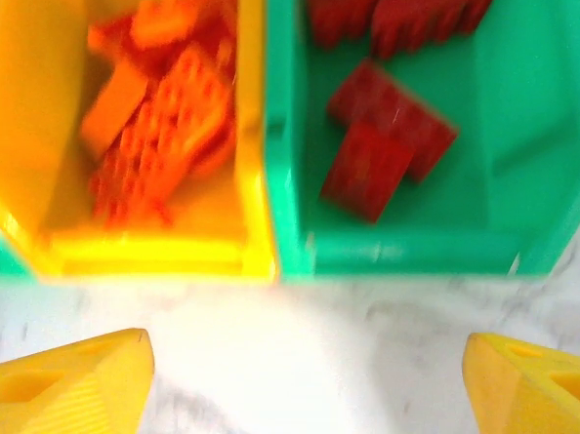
Approaching the red lego at 342,2 to sweep it over to the blocky orange lego at 123,95: come at it from the right or left, in camera terms?
Answer:
Right
Which way in the image would the red lego at 342,2 need to slide to cover the blocky orange lego at 123,95, left or right?
Answer:
Left
Measuring in pixels up from the bottom edge of the photo, is the red lego at 342,2 at a lesser height than the blocky orange lego at 123,95?
Answer:
No
